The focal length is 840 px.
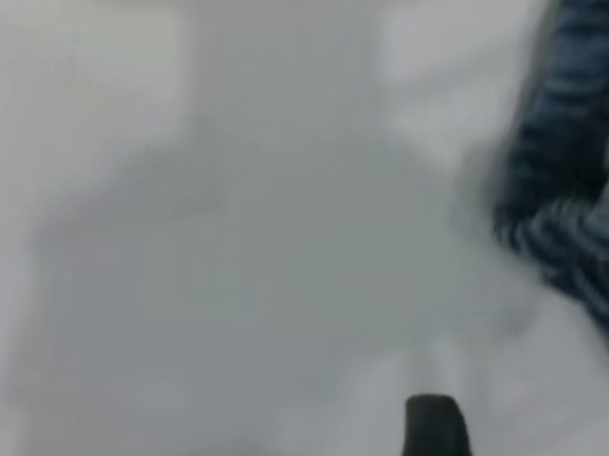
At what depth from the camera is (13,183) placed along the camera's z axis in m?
0.213

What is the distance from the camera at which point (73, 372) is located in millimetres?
228

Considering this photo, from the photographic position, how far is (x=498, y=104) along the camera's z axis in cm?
21.9

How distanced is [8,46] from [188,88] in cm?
4.2

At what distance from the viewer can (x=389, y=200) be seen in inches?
8.80

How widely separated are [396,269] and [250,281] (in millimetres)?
40

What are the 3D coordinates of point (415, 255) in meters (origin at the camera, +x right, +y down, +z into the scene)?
(0.030, 0.007, 0.228)

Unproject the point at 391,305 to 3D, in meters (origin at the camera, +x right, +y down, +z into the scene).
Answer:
(0.024, 0.021, 0.232)

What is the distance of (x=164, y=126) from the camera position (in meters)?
0.214

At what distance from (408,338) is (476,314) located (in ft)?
0.066

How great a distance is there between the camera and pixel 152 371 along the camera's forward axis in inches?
9.06

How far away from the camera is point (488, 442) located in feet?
0.805

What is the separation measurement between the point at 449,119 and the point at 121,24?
0.084 m

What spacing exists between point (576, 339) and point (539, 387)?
0.70 inches

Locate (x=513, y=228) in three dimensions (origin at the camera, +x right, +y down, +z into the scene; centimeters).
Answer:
(5.4, 0.0, 21.9)

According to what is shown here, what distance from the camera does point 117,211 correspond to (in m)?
0.218

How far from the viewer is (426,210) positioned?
0.739 ft

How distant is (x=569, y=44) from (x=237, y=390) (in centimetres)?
12.7
